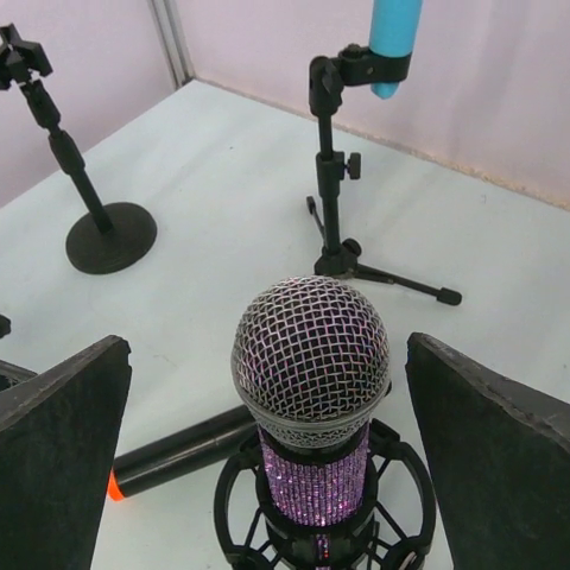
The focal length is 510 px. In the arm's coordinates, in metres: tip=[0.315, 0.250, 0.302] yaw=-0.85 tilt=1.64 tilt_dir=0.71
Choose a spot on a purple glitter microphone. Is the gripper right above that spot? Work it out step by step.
Purple glitter microphone: at (311, 355)
Spot straight below the gripper: (267, 345)
Error right in the picture ≈ 0.012 m
Error up in the picture ≈ -0.006 m
Picture right, in the arm's axes = (cos(yaw), sin(yaw)) = (cos(-0.85), sin(-0.85)) = (0.660, -0.751)
Picture up, in the arm's axes = (-sin(yaw), cos(yaw)) = (0.751, 0.660)
Move = error right · picture right + error up · picture up = 0.012 · (0.660, -0.751) + (-0.006) · (0.751, 0.660) = (0.003, -0.013) m
Goal = tip + move = (0.315, 0.250) + (0.003, -0.013) = (0.318, 0.237) m
Length of the move = √(0.003² + (-0.013)²) = 0.013 m
Lined up (within 0.02 m)? 0.013 < 0.02, so yes
